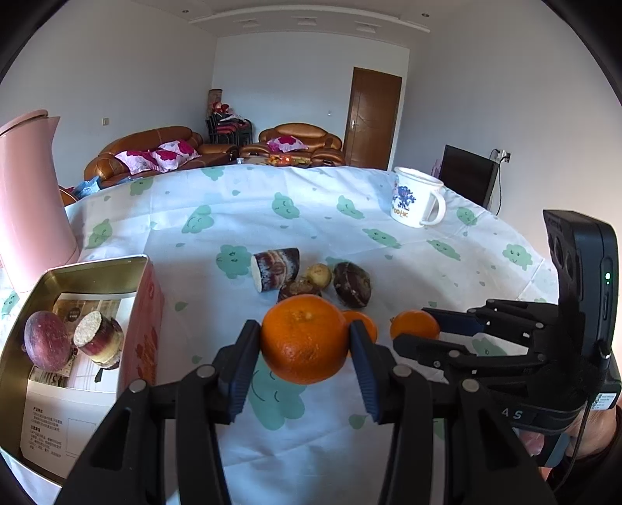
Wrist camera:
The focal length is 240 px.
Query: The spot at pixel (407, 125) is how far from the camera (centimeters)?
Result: 316.9 centimetres.
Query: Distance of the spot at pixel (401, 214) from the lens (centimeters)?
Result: 41.0 centimetres.
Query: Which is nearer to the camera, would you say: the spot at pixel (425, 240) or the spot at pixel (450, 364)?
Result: The spot at pixel (450, 364).
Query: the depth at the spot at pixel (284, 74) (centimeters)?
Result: 316.9 centimetres.
